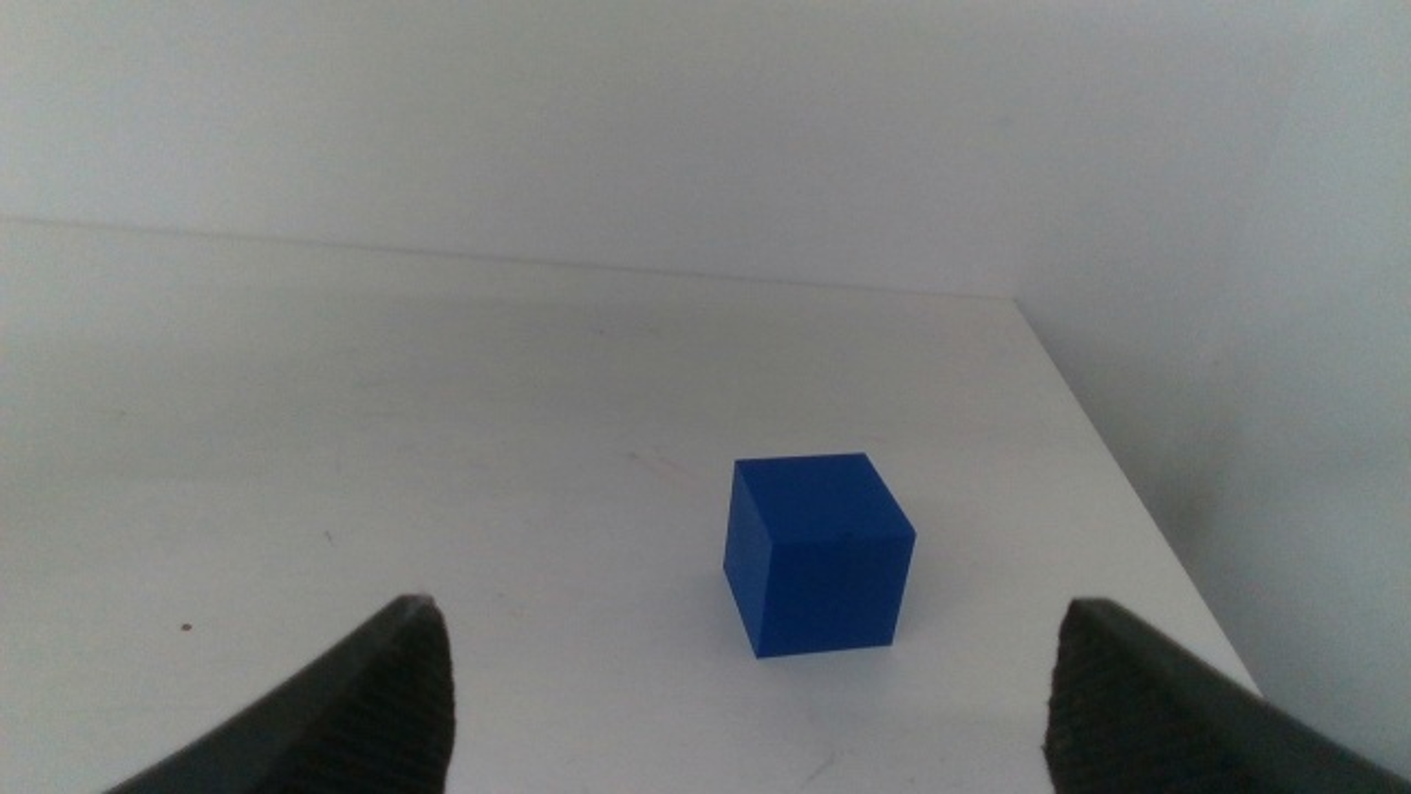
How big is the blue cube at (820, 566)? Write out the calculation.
True size ≈ 6.9 cm
Opposite edges: (815, 457), (825, 651)
Size in the image = √((825 - 815)² + (651 - 457)²) = 194 px
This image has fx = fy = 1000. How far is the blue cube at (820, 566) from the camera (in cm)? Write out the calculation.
Depth = focal length × true size / size in the image = 1000 × 6.9 / 194 = 35.6 cm
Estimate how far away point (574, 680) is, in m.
0.33
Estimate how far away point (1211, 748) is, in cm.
8.6
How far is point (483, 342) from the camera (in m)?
0.53
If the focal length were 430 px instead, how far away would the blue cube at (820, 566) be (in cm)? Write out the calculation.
Depth = focal length × true size / size in the image = 430 × 6.9 / 194 = 15.3 cm
